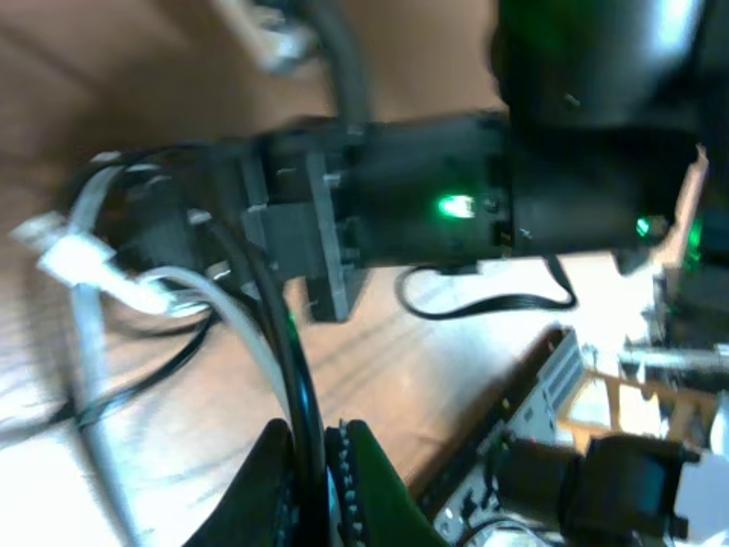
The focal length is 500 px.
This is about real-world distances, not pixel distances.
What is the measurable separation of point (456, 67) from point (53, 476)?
0.42 m

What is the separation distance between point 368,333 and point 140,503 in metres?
0.18

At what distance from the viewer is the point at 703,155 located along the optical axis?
0.15 meters

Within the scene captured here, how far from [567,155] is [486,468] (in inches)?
12.86

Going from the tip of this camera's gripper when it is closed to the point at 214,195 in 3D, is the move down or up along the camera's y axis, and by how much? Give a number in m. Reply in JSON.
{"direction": "up", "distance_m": 0.059}

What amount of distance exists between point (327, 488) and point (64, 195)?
0.20 m

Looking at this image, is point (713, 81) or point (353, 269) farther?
point (353, 269)

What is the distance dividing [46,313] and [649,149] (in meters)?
0.24

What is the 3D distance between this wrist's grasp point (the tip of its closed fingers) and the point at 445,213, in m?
0.10

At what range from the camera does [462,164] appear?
16.8cm

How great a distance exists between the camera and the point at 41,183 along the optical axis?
207mm

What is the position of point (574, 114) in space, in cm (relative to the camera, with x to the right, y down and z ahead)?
(5.7, -4.3, 14.0)

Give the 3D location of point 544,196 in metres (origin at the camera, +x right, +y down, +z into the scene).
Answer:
(0.057, -0.025, 0.164)

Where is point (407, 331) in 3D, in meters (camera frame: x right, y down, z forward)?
(0.033, 0.046, 0.391)

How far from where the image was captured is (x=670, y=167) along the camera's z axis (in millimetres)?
155

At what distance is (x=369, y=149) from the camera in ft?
0.58

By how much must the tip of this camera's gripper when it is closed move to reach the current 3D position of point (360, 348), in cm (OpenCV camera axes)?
(0.6, 2.0, 25.8)

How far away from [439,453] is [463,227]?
29.9 cm

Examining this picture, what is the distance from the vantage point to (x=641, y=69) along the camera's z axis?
0.13 m

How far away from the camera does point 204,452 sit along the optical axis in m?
0.26

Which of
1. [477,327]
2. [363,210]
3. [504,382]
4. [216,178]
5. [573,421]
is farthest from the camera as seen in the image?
[573,421]

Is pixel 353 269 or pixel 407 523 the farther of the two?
pixel 353 269

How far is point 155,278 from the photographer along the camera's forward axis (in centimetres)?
18.0

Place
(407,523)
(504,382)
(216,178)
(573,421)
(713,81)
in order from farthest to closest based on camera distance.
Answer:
(573,421)
(504,382)
(216,178)
(713,81)
(407,523)

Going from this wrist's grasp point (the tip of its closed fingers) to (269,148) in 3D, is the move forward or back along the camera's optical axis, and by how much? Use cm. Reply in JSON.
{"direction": "forward", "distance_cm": 6.3}

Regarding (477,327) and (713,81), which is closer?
(713,81)

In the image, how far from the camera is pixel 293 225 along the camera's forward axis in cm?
16.1
